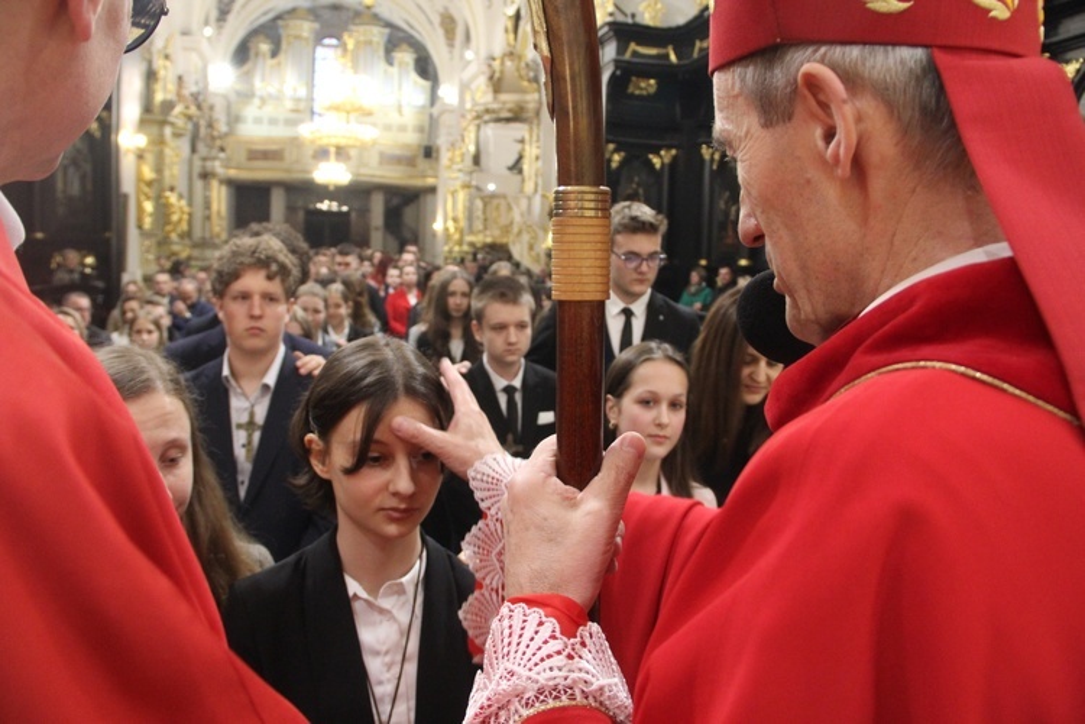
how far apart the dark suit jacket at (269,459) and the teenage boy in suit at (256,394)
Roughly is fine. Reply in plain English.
I'd say 24 cm.
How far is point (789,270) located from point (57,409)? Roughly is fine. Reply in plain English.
Straight line: 73 cm.
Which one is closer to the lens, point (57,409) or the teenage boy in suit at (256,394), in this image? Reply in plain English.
Point (57,409) is nearer.
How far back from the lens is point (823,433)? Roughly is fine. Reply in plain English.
I'd say 166 cm.
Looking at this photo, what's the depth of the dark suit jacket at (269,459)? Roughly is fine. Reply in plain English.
310 cm or so.
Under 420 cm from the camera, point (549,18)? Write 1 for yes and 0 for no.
1
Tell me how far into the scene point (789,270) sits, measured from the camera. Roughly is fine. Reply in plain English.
That's 181 cm.
